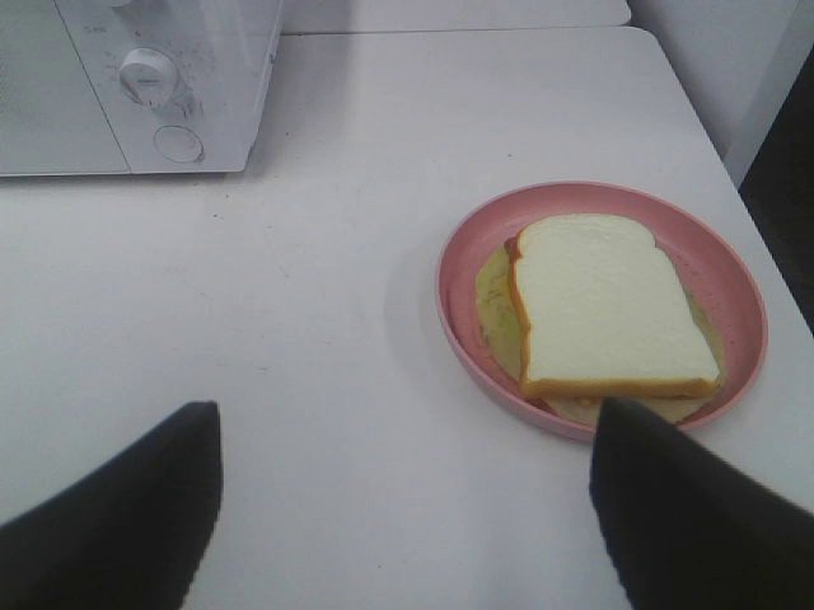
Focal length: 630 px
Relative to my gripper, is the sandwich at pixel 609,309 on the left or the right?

right

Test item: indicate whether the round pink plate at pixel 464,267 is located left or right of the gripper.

right

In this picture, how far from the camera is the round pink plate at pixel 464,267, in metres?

0.451

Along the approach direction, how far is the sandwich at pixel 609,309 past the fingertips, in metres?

0.246

